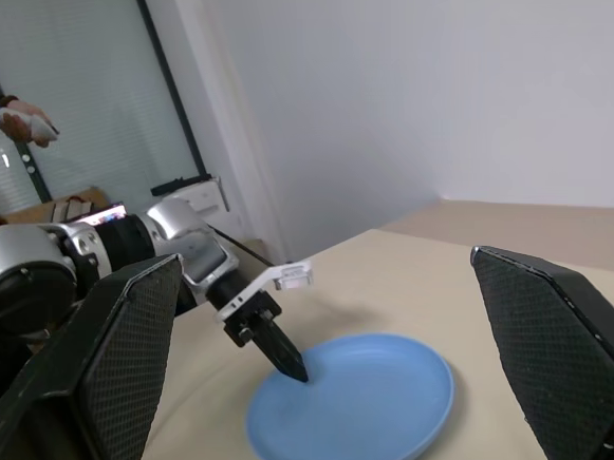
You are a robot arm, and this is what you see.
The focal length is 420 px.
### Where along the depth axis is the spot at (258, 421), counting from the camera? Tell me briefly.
About 36.2cm.

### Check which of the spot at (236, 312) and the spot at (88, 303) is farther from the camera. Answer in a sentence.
The spot at (236, 312) lies farther out.

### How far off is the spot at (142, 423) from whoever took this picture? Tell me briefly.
Around 7.1cm.

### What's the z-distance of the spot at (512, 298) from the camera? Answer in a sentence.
I'd say 8.6cm.

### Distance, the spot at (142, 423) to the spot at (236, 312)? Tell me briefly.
About 32.7cm.

